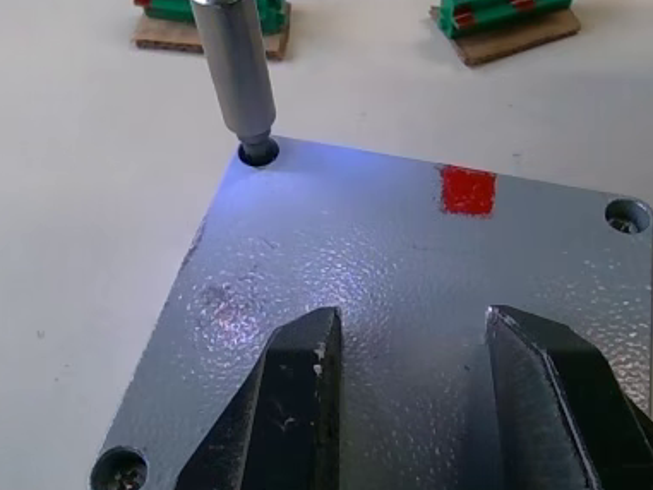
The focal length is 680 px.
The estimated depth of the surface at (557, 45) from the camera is 22.2 centimeters.
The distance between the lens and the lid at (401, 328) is 10.5 centimeters.
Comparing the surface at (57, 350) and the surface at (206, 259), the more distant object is the surface at (57, 350).
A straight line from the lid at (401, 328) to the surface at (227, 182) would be 4.2 centimeters long.
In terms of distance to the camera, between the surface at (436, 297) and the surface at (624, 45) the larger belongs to the surface at (624, 45).
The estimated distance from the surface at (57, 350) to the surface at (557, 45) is 17.8 centimeters.
